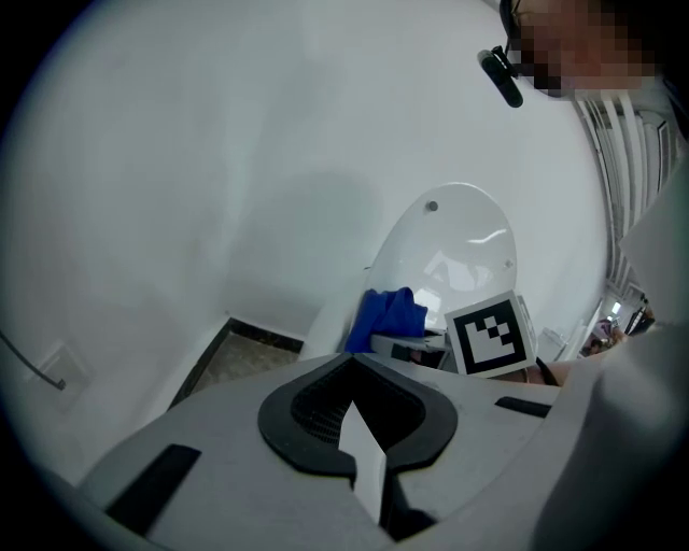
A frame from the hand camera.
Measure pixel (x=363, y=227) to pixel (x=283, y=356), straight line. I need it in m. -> 0.66 m.
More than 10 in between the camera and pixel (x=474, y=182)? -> Yes.
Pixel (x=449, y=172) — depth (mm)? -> 454 mm.
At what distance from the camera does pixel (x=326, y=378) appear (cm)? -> 7 cm.
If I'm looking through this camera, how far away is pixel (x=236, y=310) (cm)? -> 60 cm.
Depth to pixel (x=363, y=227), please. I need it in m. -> 0.52 m.
